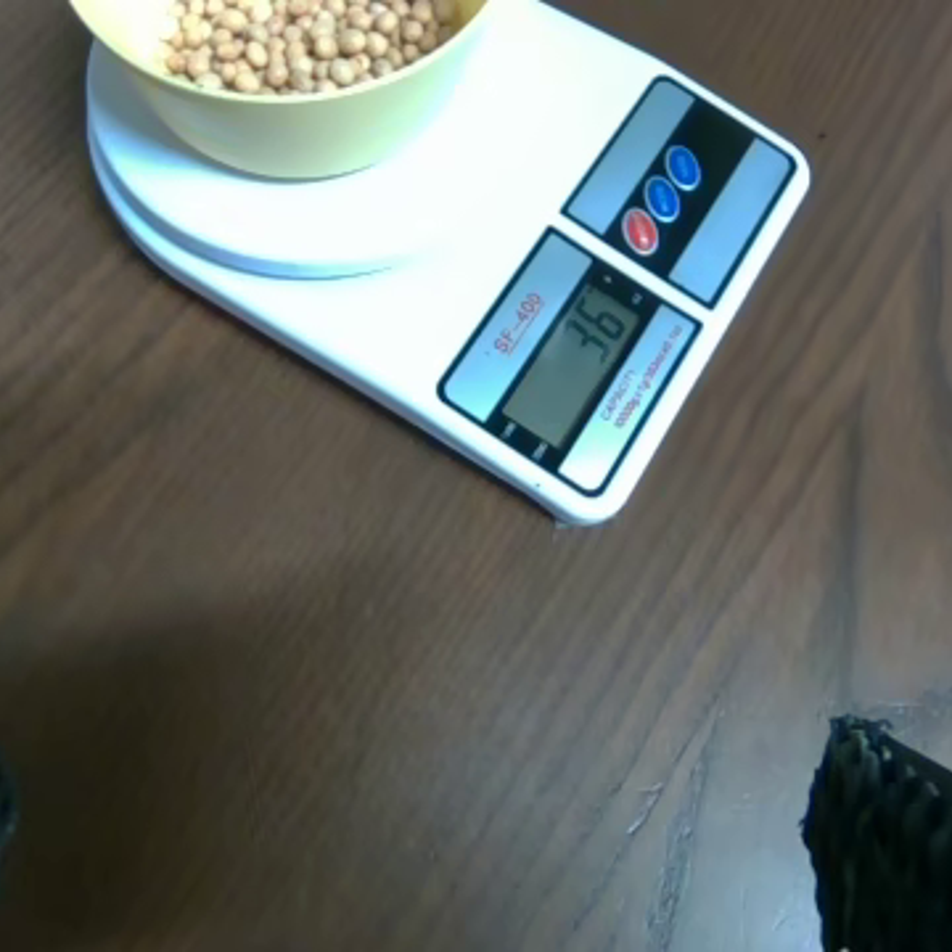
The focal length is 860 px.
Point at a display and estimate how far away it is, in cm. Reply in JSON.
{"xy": [580, 355], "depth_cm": 25.0}
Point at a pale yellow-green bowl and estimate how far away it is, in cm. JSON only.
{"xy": [286, 136], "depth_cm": 21.6}
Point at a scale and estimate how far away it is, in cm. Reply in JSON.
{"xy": [509, 276], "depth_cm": 25.4}
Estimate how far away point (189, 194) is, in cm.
24.7
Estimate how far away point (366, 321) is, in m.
0.248
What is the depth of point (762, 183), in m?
0.275
